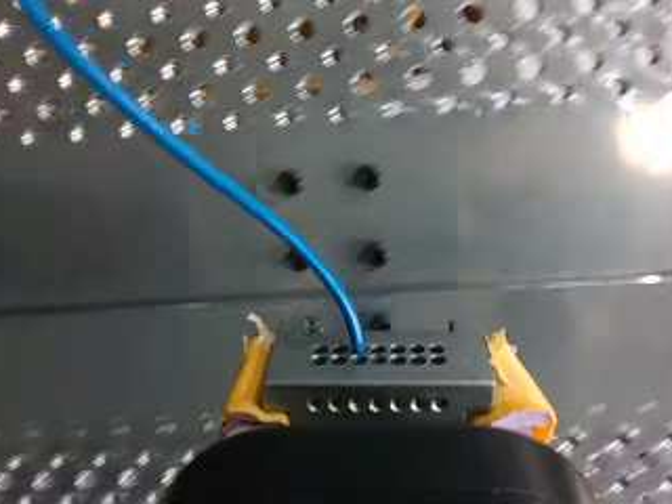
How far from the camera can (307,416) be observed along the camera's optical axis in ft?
0.401

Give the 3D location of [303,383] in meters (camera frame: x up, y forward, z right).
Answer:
(-0.025, 0.120, -0.006)

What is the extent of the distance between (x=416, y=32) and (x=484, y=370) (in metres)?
0.146

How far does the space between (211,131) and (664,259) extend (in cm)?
17.7

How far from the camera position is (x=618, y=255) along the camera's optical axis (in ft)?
0.767

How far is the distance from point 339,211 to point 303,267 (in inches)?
1.05

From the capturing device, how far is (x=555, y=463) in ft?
0.273

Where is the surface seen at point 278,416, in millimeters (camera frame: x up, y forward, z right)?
(-32, 122, -11)

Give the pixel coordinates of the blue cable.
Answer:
[236, 194]

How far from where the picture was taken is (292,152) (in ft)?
0.788

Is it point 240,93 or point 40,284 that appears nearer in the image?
point 240,93

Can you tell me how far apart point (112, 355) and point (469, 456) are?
21.7cm

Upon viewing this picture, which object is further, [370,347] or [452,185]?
[452,185]

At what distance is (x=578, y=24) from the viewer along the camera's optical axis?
8.60 inches

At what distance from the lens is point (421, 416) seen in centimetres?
12.0

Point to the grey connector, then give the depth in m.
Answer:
(379, 381), 0.119 m

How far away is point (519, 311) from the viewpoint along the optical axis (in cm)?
24.3

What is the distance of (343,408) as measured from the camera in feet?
0.396

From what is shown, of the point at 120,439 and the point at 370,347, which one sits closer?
the point at 370,347
